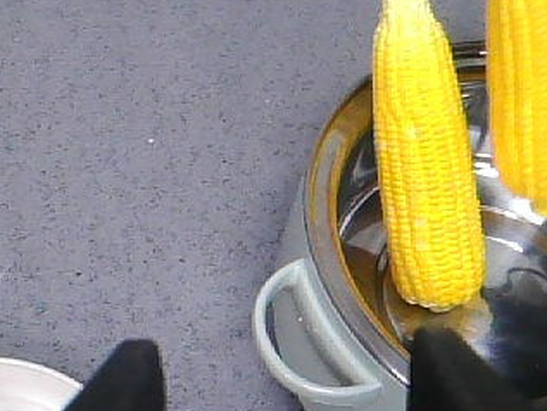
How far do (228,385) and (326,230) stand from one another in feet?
0.434

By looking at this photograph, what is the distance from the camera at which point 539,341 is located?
0.487m

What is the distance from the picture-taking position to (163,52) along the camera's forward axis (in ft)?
2.050

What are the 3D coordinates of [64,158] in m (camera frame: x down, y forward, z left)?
(-0.031, 0.561, 0.137)

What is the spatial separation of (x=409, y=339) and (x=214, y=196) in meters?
0.165

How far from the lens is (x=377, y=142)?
1.406 feet

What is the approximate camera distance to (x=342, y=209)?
17.22 inches

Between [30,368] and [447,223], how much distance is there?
23.1 cm

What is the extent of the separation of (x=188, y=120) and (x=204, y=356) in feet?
0.584

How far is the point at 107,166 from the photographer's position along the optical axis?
1.842 ft

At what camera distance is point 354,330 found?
0.368 m

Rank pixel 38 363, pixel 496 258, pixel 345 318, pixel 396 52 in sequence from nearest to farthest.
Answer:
1. pixel 345 318
2. pixel 396 52
3. pixel 38 363
4. pixel 496 258

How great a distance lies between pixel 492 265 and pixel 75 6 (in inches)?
14.25

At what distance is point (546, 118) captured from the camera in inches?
15.83

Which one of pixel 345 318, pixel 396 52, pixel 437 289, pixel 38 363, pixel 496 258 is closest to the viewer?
pixel 345 318

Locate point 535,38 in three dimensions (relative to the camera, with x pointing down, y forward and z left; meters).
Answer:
(-0.076, 0.384, -0.120)

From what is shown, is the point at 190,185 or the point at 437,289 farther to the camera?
the point at 190,185

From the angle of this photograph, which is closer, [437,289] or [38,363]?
[437,289]

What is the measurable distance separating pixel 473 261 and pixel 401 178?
6.4cm

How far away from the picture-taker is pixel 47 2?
0.640 meters

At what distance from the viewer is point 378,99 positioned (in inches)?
16.47

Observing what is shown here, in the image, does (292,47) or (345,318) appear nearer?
(345,318)

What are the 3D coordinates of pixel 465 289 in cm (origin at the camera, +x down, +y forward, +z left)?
(4.5, 44.7, -10.1)
